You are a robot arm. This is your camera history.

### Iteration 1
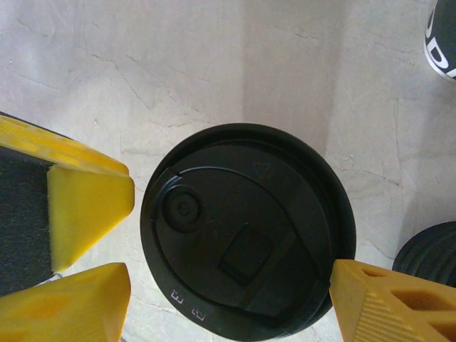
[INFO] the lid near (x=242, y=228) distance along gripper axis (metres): 0.013

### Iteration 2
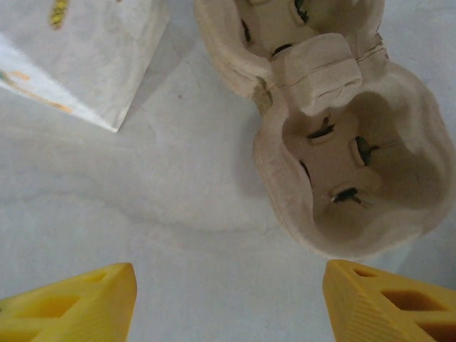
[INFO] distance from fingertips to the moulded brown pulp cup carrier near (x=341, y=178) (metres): 0.136
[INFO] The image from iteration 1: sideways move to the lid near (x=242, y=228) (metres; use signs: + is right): 0.005

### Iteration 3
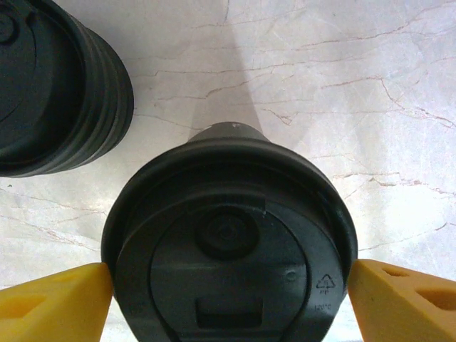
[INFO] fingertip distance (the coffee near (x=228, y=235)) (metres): 0.020

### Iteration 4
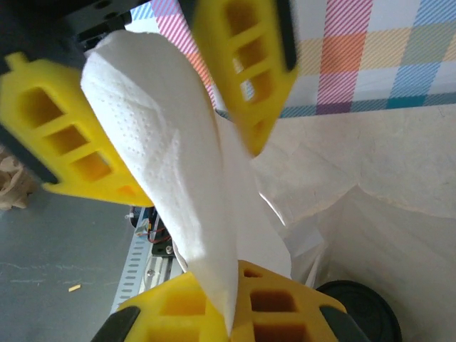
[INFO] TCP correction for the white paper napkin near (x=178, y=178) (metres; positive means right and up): -0.012, 0.043

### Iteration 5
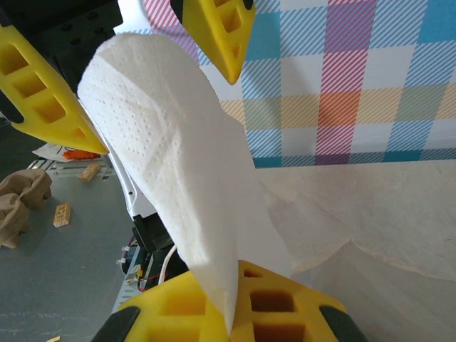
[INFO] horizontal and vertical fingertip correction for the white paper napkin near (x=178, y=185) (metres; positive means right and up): -0.012, 0.042

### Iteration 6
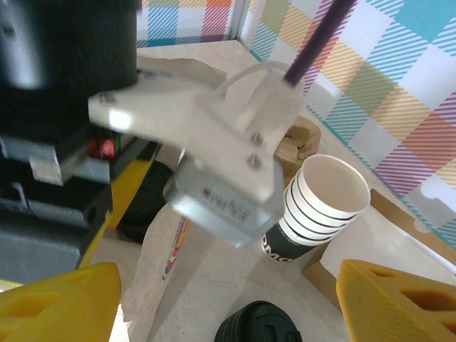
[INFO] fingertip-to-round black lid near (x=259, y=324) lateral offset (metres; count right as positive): 0.037
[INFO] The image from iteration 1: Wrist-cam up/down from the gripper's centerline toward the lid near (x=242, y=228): up
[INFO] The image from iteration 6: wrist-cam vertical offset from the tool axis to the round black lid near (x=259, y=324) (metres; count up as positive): -0.221
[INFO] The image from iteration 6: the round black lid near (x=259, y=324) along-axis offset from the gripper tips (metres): 0.139
